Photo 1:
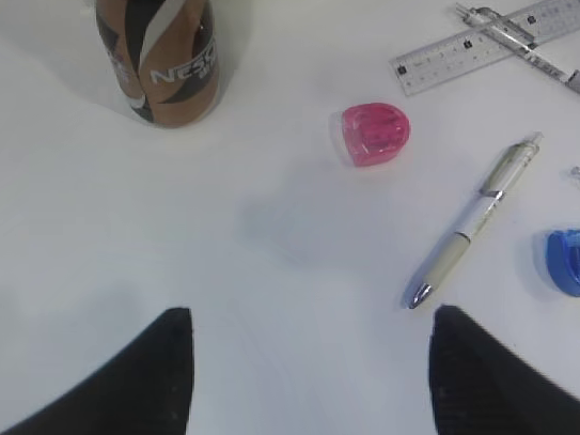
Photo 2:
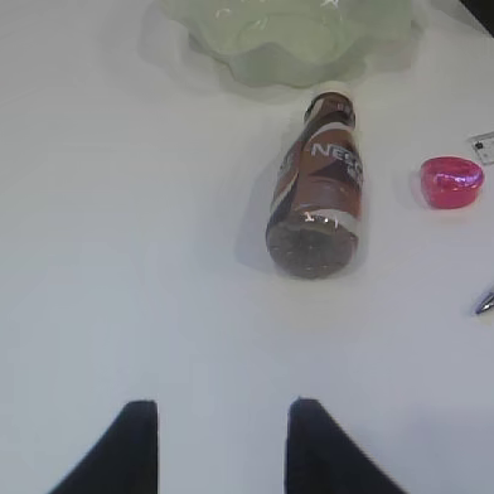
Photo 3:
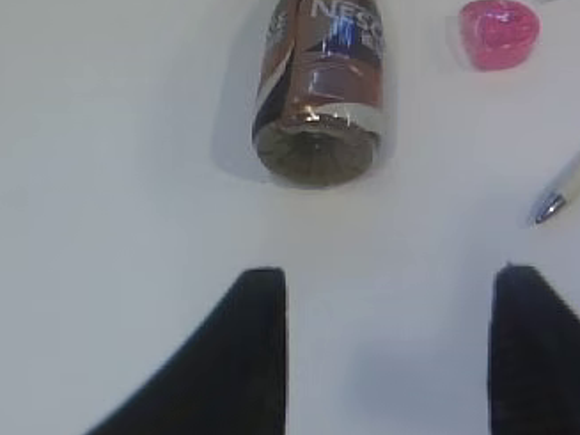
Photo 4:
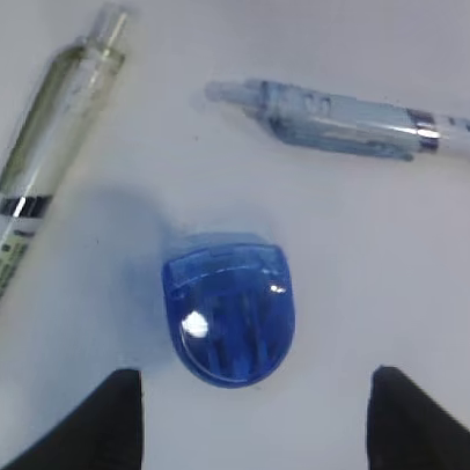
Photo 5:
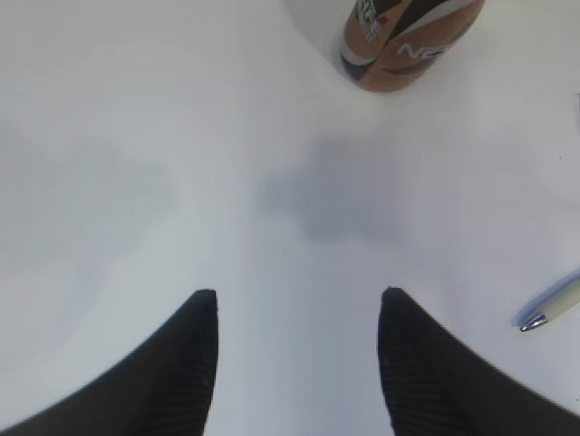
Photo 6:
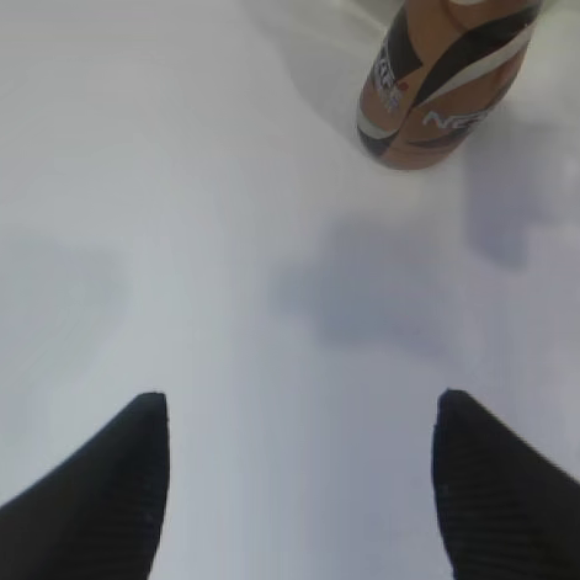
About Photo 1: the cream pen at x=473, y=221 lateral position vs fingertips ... right by 10 centimetres
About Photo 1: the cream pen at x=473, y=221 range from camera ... 32 centimetres
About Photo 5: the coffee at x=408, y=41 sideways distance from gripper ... right by 6 centimetres
